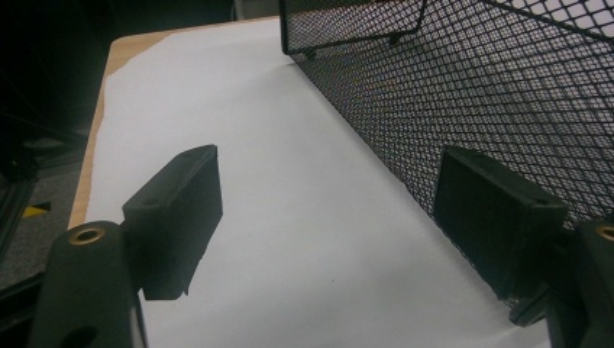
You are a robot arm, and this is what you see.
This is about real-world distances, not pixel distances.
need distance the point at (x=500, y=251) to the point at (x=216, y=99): approx. 266 mm
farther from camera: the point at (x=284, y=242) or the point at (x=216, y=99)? the point at (x=216, y=99)
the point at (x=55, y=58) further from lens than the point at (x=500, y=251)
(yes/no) yes
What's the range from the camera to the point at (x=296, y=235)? approx. 177 mm
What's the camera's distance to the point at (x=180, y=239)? approx. 78 mm
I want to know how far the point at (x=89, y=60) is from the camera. approx. 1206 mm
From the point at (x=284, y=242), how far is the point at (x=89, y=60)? approx. 1410 mm
